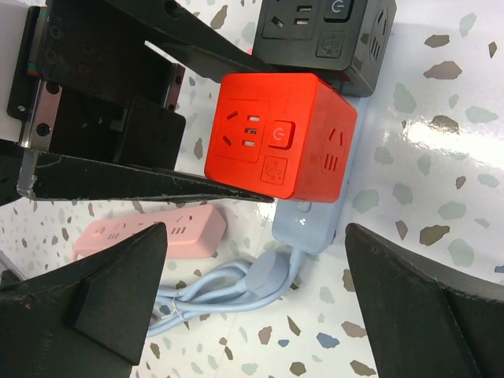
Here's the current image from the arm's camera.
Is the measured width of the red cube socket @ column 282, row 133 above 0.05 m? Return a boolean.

True

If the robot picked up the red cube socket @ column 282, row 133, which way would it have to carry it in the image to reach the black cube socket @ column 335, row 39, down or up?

Up.

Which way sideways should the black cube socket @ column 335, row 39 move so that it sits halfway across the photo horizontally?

Left.

